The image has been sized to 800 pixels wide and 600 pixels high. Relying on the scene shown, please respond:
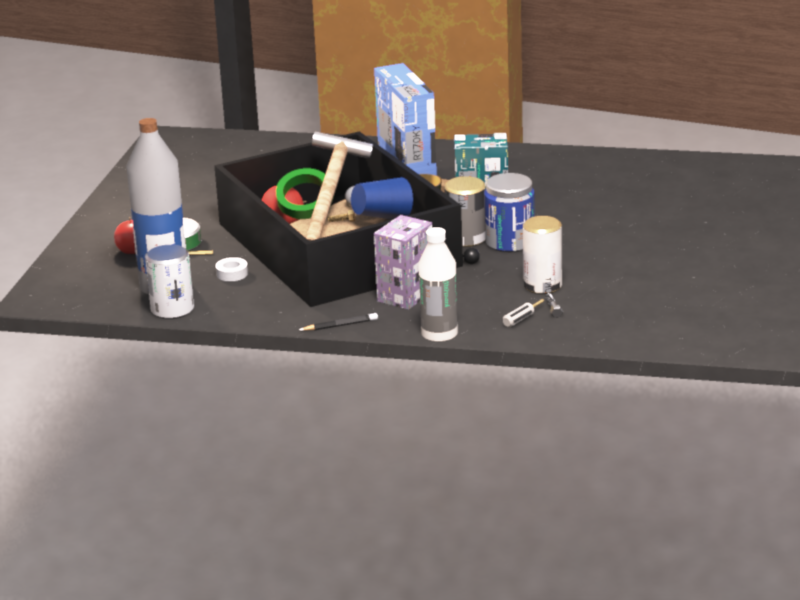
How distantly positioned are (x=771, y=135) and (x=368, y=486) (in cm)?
229.9

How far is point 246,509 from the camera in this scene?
4664mm

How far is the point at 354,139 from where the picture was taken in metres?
3.957

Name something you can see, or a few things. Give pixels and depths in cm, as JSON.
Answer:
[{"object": "can", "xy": [470, 207], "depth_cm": 373.5}]

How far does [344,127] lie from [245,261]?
7.030 feet

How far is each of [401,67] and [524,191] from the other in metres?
0.421

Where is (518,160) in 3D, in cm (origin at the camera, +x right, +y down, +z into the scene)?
(23.4, -27.5, 411.4)

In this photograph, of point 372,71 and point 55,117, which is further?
point 55,117

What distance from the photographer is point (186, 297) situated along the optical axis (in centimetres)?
356.1

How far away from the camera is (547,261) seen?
3.562 metres

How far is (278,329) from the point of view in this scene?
3.518 m

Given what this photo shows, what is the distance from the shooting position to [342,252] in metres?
3.572

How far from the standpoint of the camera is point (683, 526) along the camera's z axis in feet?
14.869

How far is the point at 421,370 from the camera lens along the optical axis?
520.1 centimetres

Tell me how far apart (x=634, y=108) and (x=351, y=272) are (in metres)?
3.187

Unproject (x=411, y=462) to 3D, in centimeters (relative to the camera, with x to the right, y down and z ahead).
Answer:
(2.7, 37.5, 481.4)

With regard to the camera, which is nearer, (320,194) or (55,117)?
(320,194)

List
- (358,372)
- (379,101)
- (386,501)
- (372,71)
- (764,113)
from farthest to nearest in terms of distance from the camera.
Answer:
(764,113)
(372,71)
(358,372)
(386,501)
(379,101)
